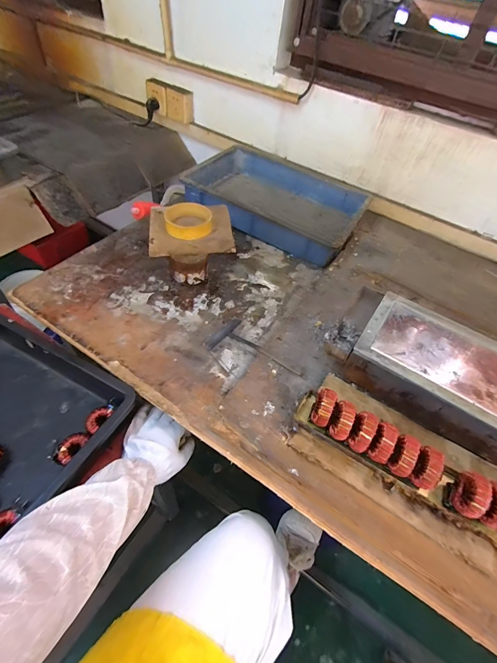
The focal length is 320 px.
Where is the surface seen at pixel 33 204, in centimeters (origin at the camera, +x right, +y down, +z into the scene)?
(-54.4, -32.2, 80.7)

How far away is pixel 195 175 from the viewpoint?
2.685 ft

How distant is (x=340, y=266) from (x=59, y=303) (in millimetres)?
580

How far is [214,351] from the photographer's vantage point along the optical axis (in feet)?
1.877

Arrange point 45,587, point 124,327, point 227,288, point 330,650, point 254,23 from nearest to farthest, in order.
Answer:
point 45,587, point 124,327, point 227,288, point 254,23, point 330,650

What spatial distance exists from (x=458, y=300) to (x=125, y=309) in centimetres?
69.8

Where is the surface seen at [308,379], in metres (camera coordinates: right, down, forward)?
(0.099, 0.079, 0.530)

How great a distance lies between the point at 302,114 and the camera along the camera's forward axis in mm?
852

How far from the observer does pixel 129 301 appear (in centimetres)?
62.3

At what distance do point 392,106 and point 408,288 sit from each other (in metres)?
0.443

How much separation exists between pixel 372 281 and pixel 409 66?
0.485 metres

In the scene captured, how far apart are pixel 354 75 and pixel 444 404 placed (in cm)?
77.8

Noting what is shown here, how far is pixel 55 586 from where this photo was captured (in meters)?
0.285

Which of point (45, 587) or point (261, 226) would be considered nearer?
point (45, 587)

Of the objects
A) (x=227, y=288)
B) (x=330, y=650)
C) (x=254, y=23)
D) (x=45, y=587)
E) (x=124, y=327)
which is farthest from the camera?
(x=330, y=650)

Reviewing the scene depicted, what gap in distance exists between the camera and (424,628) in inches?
35.76

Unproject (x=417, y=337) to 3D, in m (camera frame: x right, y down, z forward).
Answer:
(0.266, 0.009, 0.502)

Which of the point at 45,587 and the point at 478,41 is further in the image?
the point at 478,41

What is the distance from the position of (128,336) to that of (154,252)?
155mm

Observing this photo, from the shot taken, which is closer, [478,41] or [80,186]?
[478,41]

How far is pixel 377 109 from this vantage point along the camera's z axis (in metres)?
0.766

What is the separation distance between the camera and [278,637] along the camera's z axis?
42.6 cm

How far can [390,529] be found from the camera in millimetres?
410
